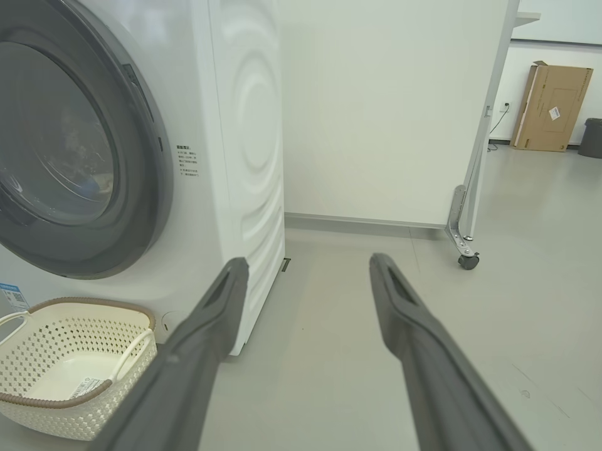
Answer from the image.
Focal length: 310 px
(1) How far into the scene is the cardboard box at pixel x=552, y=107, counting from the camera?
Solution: About 2681 millimetres
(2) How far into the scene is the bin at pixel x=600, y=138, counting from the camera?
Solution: About 2623 millimetres
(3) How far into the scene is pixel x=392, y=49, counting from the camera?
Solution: About 934 millimetres
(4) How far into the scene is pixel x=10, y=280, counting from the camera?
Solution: About 705 millimetres
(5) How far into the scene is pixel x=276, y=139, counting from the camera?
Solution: About 788 millimetres
